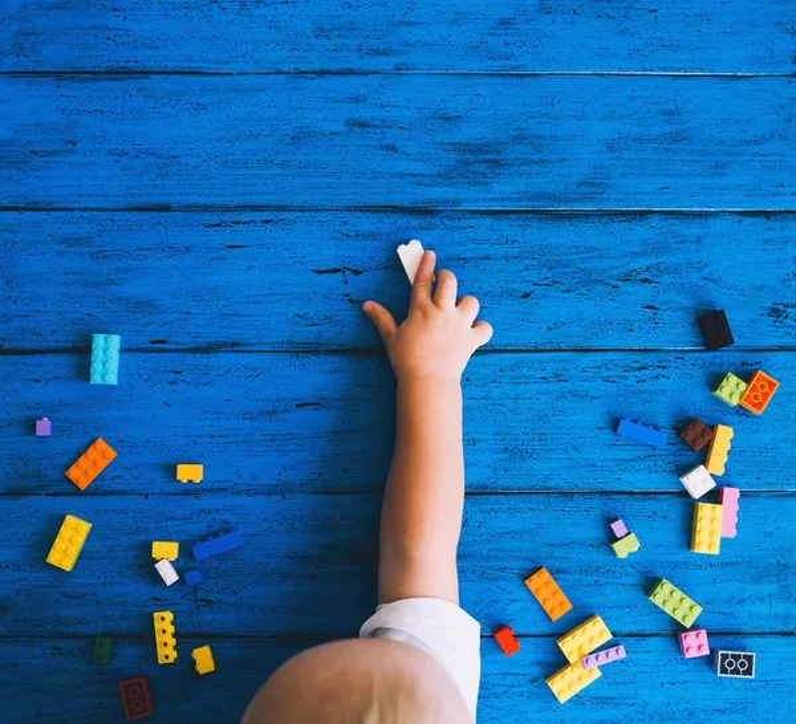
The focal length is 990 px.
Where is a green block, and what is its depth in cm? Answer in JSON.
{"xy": [675, 602], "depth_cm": 61.4}
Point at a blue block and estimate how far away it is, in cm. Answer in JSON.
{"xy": [105, 358], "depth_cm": 60.5}
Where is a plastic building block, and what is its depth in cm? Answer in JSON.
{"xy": [69, 543], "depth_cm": 60.7}
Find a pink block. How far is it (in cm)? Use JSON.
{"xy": [729, 511], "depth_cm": 61.7}
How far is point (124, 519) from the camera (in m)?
0.61
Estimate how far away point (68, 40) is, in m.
0.61
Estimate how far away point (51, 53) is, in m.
0.61
